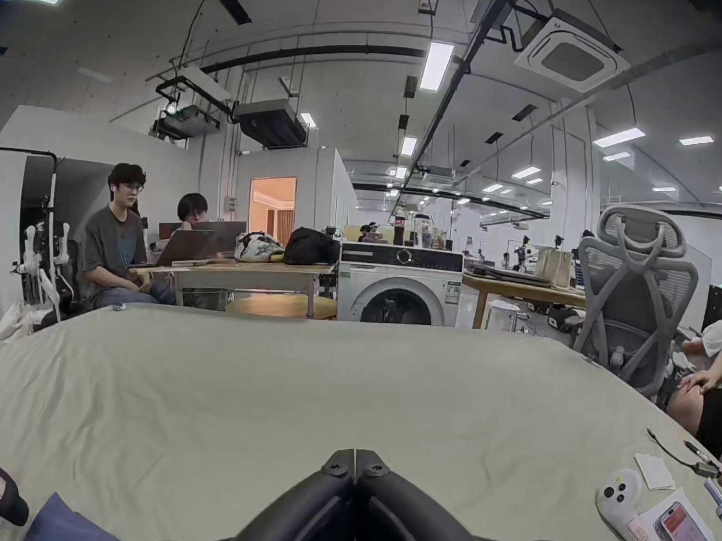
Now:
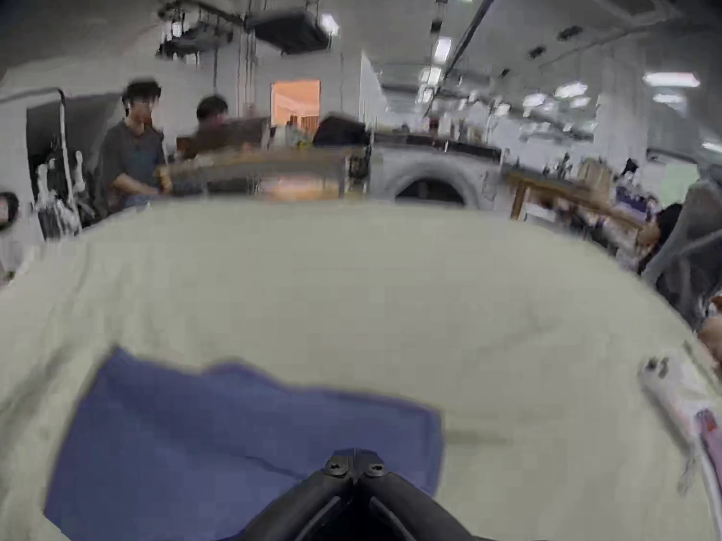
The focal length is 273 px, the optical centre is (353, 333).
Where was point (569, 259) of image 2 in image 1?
[532, 370]
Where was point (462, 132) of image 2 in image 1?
[425, 238]
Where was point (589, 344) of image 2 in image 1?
[546, 481]
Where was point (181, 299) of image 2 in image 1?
[154, 455]
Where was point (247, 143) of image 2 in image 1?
[222, 253]
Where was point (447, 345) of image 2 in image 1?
hidden
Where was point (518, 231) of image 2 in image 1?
[485, 340]
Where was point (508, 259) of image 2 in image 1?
[469, 391]
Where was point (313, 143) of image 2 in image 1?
[285, 255]
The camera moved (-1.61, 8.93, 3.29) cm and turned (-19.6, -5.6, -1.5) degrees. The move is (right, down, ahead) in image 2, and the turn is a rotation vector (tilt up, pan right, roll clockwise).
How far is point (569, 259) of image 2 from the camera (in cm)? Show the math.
Match in image 1: (532, 370)
Lens distortion: too large to triangulate
Depth by eye ≈ 51.5 cm
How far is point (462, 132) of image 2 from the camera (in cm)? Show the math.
Match in image 1: (425, 238)
Lens distortion: too large to triangulate
Depth by eye ≈ 97.1 cm
